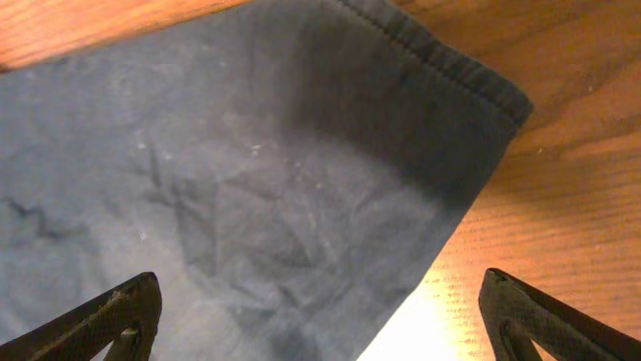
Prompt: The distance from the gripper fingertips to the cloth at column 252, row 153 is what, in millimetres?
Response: 99 millimetres

